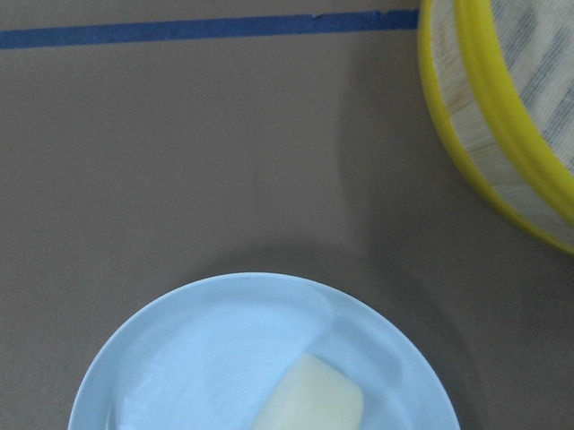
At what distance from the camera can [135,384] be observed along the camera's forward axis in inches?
8.09

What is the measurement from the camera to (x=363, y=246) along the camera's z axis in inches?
7.95

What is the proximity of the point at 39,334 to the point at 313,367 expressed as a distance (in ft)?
0.471

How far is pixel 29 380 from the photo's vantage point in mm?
218

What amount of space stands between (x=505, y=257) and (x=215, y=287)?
0.449 ft

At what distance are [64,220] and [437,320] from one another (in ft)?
0.634

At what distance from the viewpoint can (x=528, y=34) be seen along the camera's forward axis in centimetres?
17.1

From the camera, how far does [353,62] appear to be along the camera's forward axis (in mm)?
201

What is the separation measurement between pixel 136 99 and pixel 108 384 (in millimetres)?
141

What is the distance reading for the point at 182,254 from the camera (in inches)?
8.24

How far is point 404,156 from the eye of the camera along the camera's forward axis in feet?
0.656

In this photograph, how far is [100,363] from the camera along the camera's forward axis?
0.191m

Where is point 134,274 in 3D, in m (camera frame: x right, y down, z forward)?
(-0.078, 0.029, 0.211)

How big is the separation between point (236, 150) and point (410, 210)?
3.52 inches

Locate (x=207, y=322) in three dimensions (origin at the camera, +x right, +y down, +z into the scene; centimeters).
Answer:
(-3.9, 5.1, 20.3)

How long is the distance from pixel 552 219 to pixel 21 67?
256 mm

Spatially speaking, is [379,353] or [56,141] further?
[56,141]

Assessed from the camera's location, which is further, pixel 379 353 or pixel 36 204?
pixel 36 204

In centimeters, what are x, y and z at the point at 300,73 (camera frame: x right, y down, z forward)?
(0.7, -7.0, 20.3)

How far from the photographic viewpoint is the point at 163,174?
209mm
